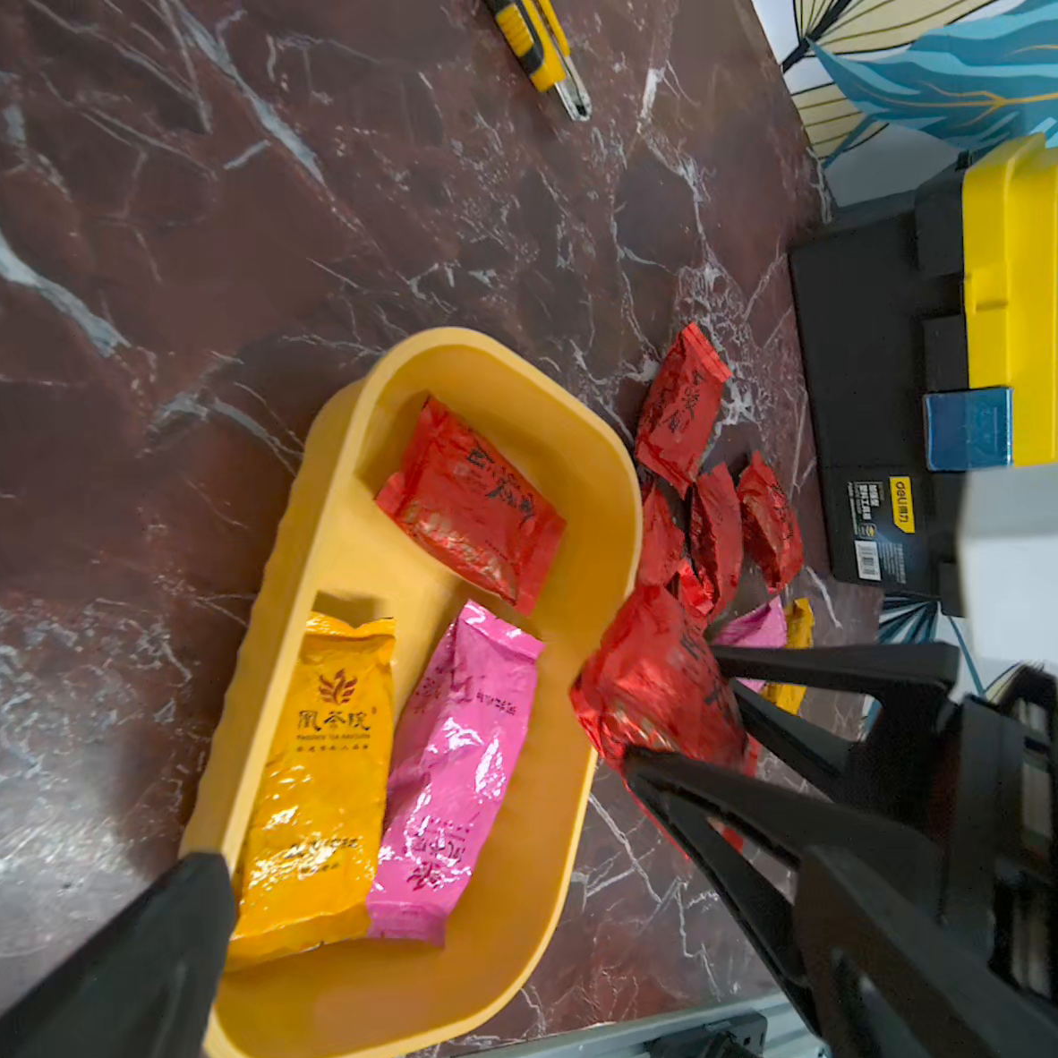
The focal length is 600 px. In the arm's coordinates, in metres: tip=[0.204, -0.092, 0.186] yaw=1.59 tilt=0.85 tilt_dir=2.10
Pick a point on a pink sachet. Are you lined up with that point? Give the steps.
Pink sachet: pixel (469, 706)
Going straight down, the gripper lands at: (170, 651)
Error right in the image ~ 0.109 m
Error up in the image ~ -0.037 m
Image right, in the arm's axes = (cos(yaw), sin(yaw)) = (cos(1.59), sin(1.59)) = (-0.019, 1.000)
Image up, in the arm's axes = (-sin(yaw), cos(yaw)) = (-1.000, -0.019)
Move = error right * image right + error up * image up = 0.109 * (-0.019, 1.000) + (-0.037) * (-1.000, -0.019) = (0.035, 0.110) m
Goal = tip + move = (0.204, -0.092) + (0.035, 0.110) = (0.239, 0.018) m
Length of the move = sqrt(0.035**2 + 0.110**2) = 0.115 m
Lined up (within 0.02 m)? 0.115 >= 0.02, so no
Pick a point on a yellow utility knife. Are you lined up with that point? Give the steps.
Yellow utility knife: pixel (552, 61)
Going straight down, the gripper lands at: (170, 651)
Error right in the image ~ 0.183 m
Error up in the image ~ 0.258 m
Image right, in the arm's axes = (cos(yaw), sin(yaw)) = (cos(1.59), sin(1.59)) = (-0.019, 1.000)
Image up, in the arm's axes = (-sin(yaw), cos(yaw)) = (-1.000, -0.019)
Move = error right * image right + error up * image up = 0.183 * (-0.019, 1.000) + 0.258 * (-1.000, -0.019) = (-0.261, 0.178) m
Goal = tip + move = (0.204, -0.092) + (-0.261, 0.178) = (-0.057, 0.086) m
Length of the move = sqrt((-0.261)**2 + 0.178**2) = 0.316 m
Lined up (within 0.02 m)? 0.316 >= 0.02, so no
